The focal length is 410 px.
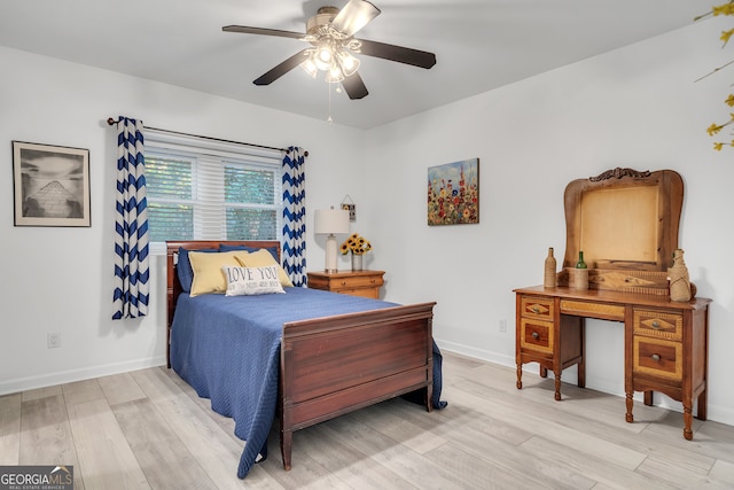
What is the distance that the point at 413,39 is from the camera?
2895 mm

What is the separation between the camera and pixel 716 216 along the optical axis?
264 cm

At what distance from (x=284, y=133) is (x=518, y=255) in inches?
109

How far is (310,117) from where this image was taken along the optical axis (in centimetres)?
474

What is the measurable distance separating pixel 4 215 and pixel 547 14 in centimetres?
403

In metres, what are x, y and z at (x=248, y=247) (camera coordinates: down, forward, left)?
(0.02, 4.00, 1.15)

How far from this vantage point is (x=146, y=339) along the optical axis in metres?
3.66

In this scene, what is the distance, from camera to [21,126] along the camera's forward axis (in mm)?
3094

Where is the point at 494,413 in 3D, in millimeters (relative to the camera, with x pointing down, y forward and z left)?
(1113, 2715, -844)

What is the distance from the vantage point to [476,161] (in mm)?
3965

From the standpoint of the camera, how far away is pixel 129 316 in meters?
3.47

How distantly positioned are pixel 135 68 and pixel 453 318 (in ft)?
12.0

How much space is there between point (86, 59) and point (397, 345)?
10.7 ft

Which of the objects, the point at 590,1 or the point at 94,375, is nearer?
the point at 590,1

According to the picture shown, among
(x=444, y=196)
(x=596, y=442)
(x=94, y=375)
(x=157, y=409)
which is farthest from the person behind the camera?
(x=444, y=196)

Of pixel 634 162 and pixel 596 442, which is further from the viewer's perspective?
pixel 634 162

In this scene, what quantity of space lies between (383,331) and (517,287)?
66.9 inches

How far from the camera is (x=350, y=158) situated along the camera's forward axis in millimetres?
5141

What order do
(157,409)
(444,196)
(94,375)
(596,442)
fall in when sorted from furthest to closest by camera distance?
1. (444,196)
2. (94,375)
3. (157,409)
4. (596,442)

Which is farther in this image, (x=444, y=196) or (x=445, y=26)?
(x=444, y=196)

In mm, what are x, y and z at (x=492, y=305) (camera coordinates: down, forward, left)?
(572, 3873, -1183)

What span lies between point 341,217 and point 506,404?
2.53 metres

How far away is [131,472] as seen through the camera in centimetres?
203
